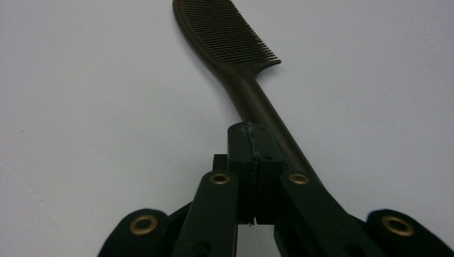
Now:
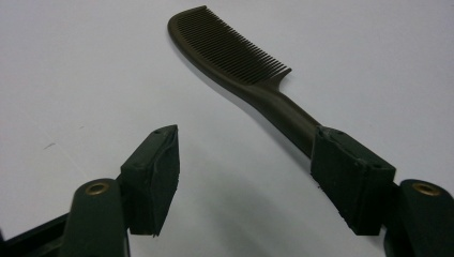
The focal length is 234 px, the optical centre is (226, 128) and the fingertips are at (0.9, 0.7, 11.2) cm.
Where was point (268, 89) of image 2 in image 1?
[240, 72]
